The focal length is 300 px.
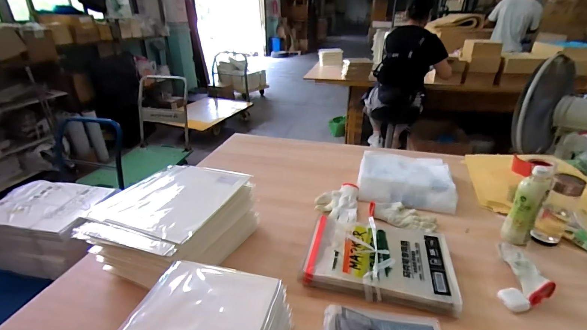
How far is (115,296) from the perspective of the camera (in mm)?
732

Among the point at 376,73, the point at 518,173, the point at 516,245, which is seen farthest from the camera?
the point at 376,73

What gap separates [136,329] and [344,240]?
48.6 cm

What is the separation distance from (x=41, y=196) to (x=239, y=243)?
1351 mm

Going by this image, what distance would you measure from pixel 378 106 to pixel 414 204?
1.44 metres

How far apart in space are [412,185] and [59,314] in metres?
1.00

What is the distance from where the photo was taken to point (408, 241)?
0.76m

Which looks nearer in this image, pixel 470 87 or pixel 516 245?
pixel 516 245

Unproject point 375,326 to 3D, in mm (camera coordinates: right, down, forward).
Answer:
(159, 314, 583)

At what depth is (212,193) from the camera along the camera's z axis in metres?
0.85

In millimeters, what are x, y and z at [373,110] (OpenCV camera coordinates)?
(609, -417, 2297)

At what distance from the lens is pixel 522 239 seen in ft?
2.56

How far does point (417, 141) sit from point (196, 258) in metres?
2.14

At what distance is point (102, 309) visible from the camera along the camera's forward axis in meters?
0.72

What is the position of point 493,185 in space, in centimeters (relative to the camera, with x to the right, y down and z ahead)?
(69.3, 7.2, 103.9)

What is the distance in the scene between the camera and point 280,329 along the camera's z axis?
0.53m

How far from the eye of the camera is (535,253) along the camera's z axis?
778mm

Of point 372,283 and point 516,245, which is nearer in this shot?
point 372,283

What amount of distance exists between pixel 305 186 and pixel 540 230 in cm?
70.3

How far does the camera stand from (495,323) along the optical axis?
603 mm

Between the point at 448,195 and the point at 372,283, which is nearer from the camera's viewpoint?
the point at 372,283

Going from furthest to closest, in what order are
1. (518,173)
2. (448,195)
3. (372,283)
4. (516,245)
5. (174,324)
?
1. (518,173)
2. (448,195)
3. (516,245)
4. (372,283)
5. (174,324)

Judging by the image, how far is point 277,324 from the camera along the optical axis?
0.51m
